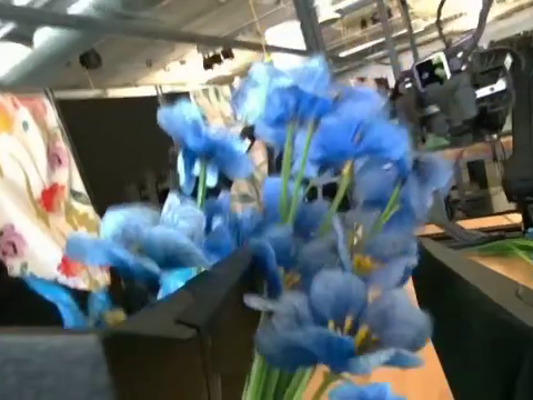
Query: Tell me the distance from the viewpoint to the blue flower seen at column 337, row 331.
Options: 6.1 in | 3.6 in
Result: 3.6 in
